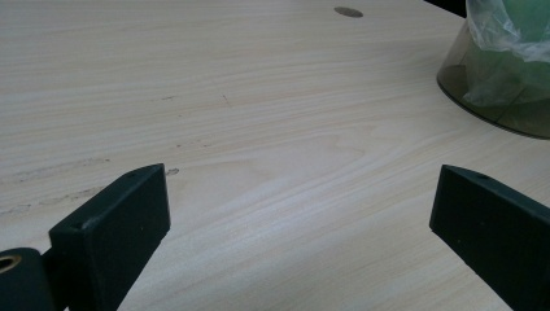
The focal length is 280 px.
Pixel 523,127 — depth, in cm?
26.4 centimeters.
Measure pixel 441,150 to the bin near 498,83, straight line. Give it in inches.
Straight line: 3.8 inches.
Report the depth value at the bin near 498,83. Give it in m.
The camera is 0.260 meters from the bin near 498,83.
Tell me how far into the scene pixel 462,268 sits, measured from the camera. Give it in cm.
The camera is 15.9 centimeters from pixel 462,268.
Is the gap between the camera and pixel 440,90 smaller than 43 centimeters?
yep
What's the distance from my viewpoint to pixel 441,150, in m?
Roughly 0.234 meters.
